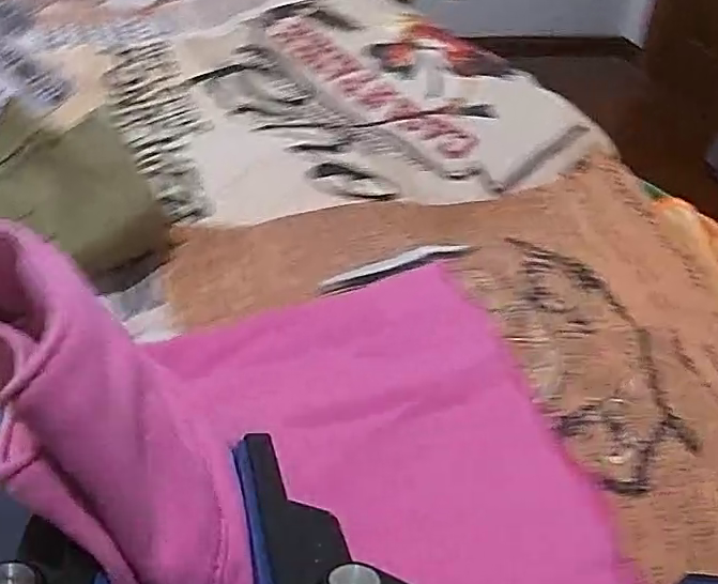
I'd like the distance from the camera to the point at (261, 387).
The depth is 30.2 cm.
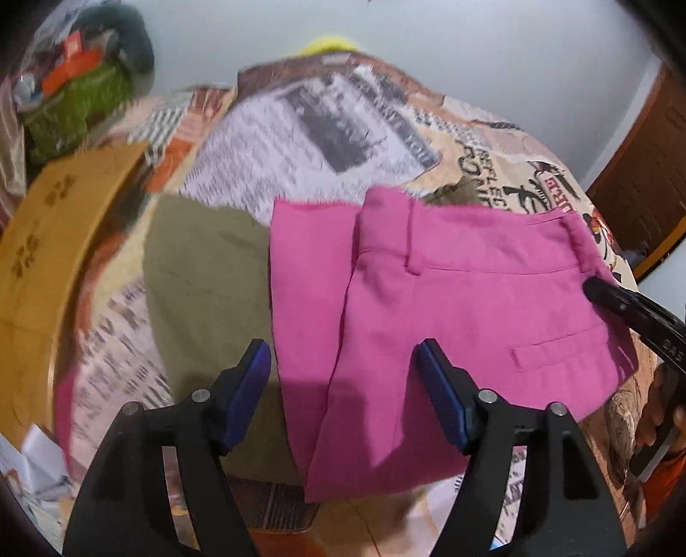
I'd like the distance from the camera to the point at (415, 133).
The depth is 31.5 cm.
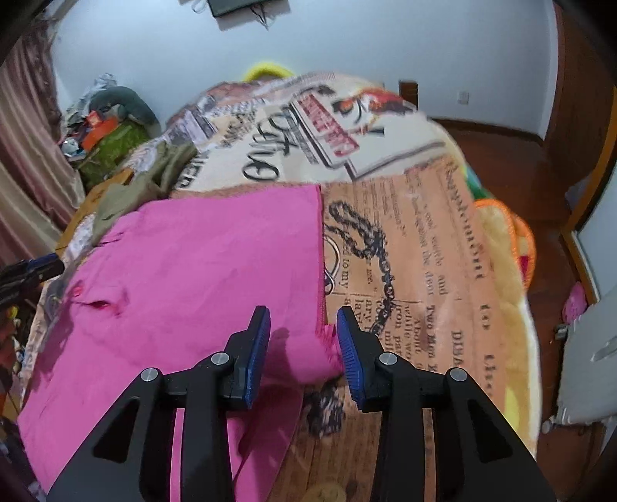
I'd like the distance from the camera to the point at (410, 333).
The depth is 16.6 cm.
